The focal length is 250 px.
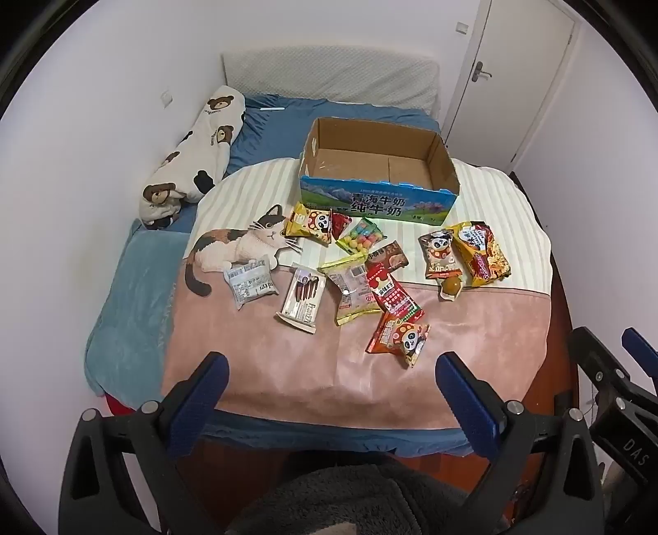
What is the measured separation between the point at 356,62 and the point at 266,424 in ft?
6.05

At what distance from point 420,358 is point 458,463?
38.99 inches

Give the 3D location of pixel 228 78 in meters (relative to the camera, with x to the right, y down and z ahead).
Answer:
(-0.703, -1.350, 1.217)

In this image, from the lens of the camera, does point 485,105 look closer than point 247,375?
No

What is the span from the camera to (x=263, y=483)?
82.6 centimetres

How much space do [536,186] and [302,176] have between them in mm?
2161

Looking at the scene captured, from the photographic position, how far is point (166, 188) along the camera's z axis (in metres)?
0.78

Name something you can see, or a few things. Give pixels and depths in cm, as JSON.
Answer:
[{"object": "cardboard box", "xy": [376, 206], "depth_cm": 47.8}, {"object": "bed", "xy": [473, 329], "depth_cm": 40.9}, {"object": "blue blanket", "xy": [132, 305], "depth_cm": 65.2}]

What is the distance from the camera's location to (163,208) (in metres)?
0.82

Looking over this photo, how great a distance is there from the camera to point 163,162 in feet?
2.94

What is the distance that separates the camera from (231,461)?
860 millimetres

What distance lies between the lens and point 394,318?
419mm

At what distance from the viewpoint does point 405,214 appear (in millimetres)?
489

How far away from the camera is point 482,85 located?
1.17 metres

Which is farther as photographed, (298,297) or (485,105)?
(485,105)

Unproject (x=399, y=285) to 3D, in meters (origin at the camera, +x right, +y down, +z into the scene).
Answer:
(0.122, 0.015, 0.446)

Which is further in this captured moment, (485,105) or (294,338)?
(485,105)

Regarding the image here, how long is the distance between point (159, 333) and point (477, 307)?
32.53 inches
